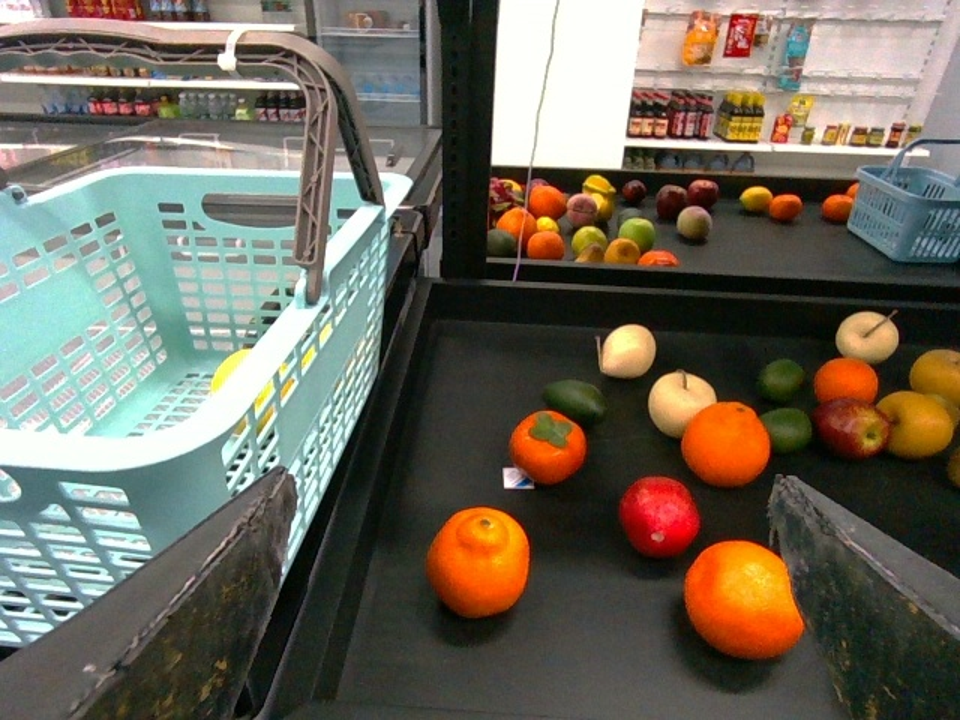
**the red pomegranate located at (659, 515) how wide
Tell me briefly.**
It measures about 7.6cm.

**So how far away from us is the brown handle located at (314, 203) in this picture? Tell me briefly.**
29.7cm.

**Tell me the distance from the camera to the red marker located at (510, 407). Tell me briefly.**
This photo doesn't show any red marker.

